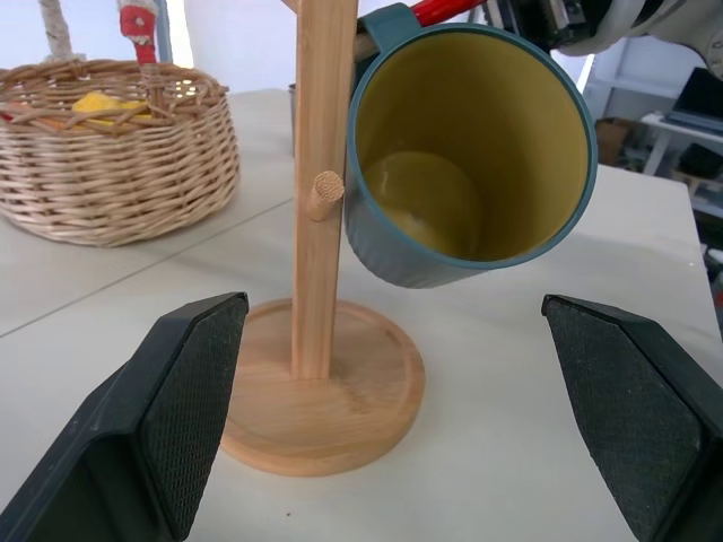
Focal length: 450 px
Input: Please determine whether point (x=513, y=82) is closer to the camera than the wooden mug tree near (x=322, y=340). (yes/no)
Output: yes
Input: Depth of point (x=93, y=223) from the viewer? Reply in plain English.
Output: The depth of point (x=93, y=223) is 33.4 cm.
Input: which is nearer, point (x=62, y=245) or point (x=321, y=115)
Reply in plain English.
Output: Weighing point (x=62, y=245) against point (x=321, y=115) for camera distance, the nearer is point (x=321, y=115).
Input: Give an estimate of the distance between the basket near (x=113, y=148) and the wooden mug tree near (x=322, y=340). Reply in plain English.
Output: Between the basket near (x=113, y=148) and the wooden mug tree near (x=322, y=340), the distance is 21.3 cm.
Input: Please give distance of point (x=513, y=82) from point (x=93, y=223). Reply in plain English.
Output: A string stretched from point (x=513, y=82) to point (x=93, y=223) would measure 31.4 cm.
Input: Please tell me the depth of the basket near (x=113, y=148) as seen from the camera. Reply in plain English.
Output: As far as I can tell, the basket near (x=113, y=148) is 30.9 cm from the camera.
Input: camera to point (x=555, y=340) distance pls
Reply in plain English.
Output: Relative to the camera, point (x=555, y=340) sits at a depth of 10.0 cm.
